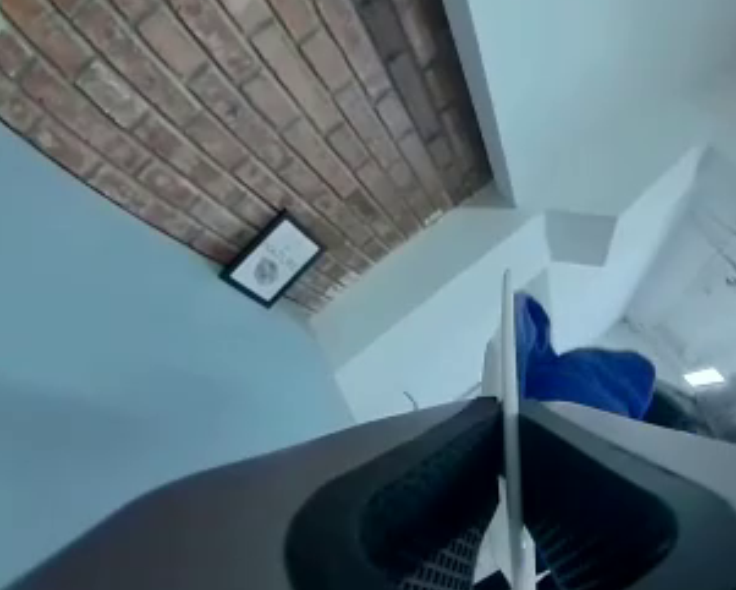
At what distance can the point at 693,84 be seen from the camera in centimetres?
82.4

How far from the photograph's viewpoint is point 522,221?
952 millimetres

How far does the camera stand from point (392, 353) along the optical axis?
116.7cm

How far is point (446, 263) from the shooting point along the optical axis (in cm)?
102.4

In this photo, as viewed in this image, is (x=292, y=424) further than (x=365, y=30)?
Yes

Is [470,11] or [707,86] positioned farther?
[707,86]

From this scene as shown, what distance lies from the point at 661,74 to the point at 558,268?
0.905 metres

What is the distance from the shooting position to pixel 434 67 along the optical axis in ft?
2.139

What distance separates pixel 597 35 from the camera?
1.783ft

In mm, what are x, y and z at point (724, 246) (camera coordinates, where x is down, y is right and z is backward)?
(-273, 2768, -1995)

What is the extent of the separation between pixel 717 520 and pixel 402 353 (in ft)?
3.851

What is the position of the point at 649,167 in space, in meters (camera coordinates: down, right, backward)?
(-0.345, 0.777, -0.786)

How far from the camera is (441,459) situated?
0.086 meters

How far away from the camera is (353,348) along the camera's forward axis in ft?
3.548

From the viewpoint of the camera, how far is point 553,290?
1.633m

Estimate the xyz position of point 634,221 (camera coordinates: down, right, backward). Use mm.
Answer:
(-206, 808, -915)

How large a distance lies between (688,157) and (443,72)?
2.724ft

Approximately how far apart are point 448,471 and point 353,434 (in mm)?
25

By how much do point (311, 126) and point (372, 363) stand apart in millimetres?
719

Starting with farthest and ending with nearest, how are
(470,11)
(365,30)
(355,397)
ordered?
(355,397) → (365,30) → (470,11)

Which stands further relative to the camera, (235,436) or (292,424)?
(292,424)

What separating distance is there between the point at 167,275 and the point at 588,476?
0.732 meters

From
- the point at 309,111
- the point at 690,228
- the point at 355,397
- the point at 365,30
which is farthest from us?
the point at 690,228
